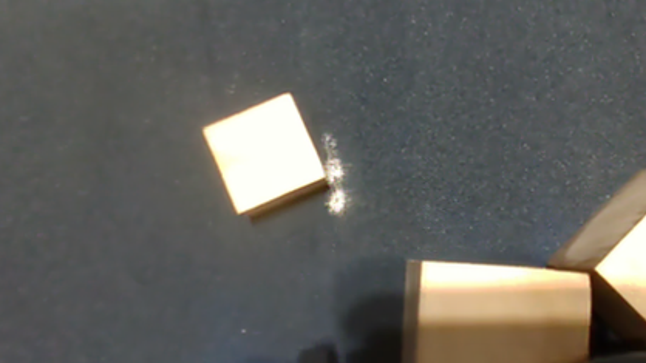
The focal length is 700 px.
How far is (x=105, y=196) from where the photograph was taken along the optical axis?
0.821 ft

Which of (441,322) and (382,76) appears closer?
(441,322)

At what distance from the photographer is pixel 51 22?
257 mm

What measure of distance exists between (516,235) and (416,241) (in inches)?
1.41

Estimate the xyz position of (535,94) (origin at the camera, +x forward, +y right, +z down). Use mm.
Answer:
(250, 77, -31)

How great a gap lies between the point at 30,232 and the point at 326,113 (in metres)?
0.112

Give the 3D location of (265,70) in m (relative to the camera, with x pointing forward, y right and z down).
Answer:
(0.253, -0.021, -0.040)

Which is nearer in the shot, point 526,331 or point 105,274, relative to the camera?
point 526,331

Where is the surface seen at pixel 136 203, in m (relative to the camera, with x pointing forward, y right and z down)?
(0.250, -0.065, 0.008)

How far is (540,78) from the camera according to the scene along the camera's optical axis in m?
0.250

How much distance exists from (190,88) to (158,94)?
0.012 m

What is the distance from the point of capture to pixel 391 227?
0.809 ft

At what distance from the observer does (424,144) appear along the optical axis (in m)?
0.249

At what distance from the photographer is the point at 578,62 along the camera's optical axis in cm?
25.0

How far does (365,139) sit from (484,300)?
0.258ft

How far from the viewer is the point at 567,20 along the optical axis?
252 mm

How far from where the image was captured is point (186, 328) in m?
0.245

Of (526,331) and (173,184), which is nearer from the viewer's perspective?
(526,331)

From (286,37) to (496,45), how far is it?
7.6cm

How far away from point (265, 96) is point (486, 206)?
88mm

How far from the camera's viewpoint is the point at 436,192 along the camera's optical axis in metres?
0.247
